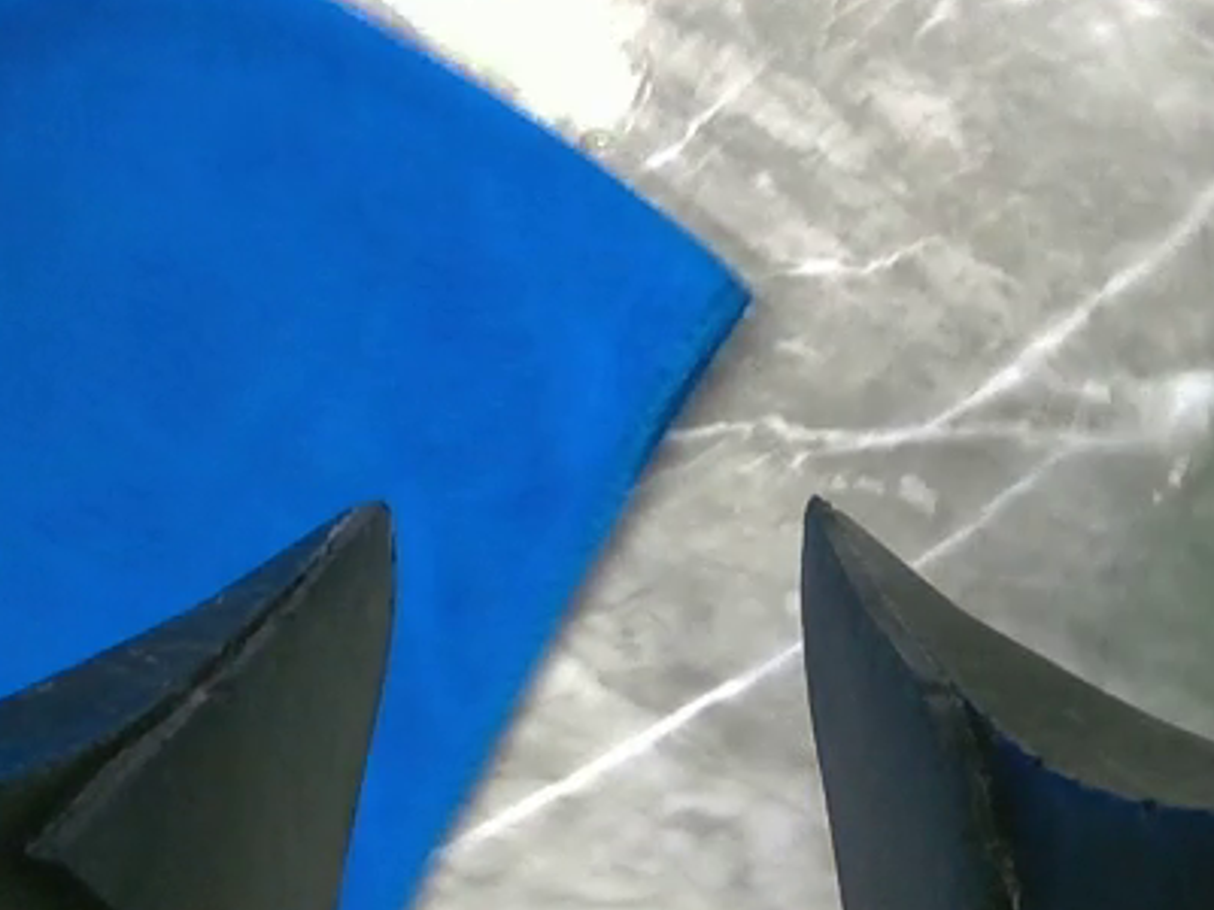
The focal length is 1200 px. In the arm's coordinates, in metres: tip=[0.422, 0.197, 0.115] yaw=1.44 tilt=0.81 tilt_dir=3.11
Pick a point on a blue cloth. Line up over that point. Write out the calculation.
Blue cloth: at (80, 262)
Where the gripper would land: (663, 440)
Gap right in the picture ≈ -0.123 m
Gap up in the picture ≈ 0.037 m
Picture right, in the arm's axes = (cos(yaw), sin(yaw)) = (cos(1.44), sin(1.44)) = (0.130, 0.991)
Picture up, in the arm's axes = (-sin(yaw), cos(yaw)) = (-0.991, 0.130)
Move = gap right × picture right + gap up × picture up = -0.123 × (0.130, 0.991) + 0.037 × (-0.991, 0.130) = (-0.053, -0.117) m
New position = tip + move = (0.422, 0.197) + (-0.053, -0.117) = (0.369, 0.080) m
Distance to move = √((-0.053)² + (-0.117)²) = 0.128 m
Lined up before the move (within 0.02 m)? 0.128 ≥ 0.02, so no
